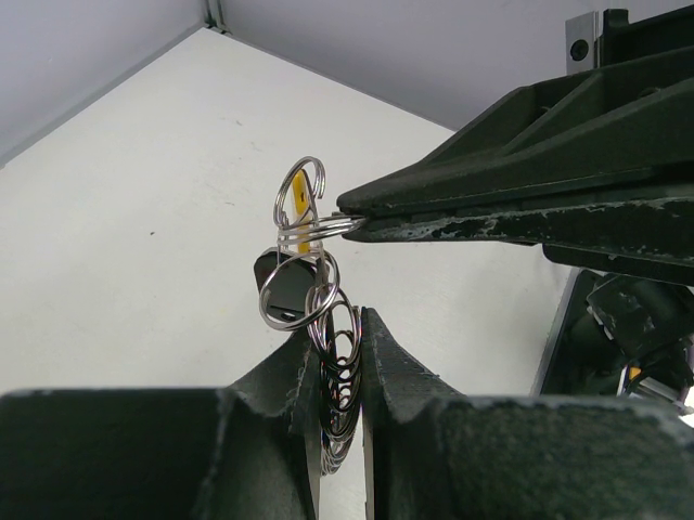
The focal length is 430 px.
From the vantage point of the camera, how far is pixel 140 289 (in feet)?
1.553

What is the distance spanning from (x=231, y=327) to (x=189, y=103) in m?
0.377

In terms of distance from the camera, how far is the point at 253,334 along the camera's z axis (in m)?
0.456

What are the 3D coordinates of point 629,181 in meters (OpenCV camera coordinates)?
(0.059, -0.017, 0.088)

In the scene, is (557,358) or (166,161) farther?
(166,161)

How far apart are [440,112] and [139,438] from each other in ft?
2.408

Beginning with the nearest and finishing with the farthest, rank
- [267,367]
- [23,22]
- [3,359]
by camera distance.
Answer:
1. [267,367]
2. [3,359]
3. [23,22]

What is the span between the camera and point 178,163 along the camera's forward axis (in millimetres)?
574

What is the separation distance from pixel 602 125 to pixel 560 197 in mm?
16

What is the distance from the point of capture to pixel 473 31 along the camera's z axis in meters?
0.586

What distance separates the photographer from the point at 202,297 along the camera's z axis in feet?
1.554

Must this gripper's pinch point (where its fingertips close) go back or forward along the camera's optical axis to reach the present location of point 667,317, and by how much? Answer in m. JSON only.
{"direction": "forward", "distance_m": 0.195}

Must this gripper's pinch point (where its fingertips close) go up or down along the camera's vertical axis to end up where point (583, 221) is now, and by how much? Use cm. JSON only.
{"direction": "up", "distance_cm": 2.7}

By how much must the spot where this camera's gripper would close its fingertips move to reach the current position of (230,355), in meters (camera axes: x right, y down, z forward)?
(-0.122, 0.077, 0.292)

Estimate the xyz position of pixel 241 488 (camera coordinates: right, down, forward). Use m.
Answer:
(-0.011, 0.023, 0.044)

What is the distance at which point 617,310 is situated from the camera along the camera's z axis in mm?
370

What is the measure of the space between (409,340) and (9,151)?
584 millimetres

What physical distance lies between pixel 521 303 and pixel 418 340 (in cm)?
13.6

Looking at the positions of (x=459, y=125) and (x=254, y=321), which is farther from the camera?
(x=459, y=125)

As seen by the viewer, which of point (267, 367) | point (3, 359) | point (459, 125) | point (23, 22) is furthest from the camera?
point (459, 125)

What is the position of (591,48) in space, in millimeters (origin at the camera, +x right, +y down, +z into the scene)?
(75, -66, 128)

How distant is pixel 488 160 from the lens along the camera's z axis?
9.6 centimetres

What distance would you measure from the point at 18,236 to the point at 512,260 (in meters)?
0.596

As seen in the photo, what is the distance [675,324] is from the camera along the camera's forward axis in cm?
34.1

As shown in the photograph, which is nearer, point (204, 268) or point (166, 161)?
point (204, 268)

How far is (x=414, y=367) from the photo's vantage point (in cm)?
9.1

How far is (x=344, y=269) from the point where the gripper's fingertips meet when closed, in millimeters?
356
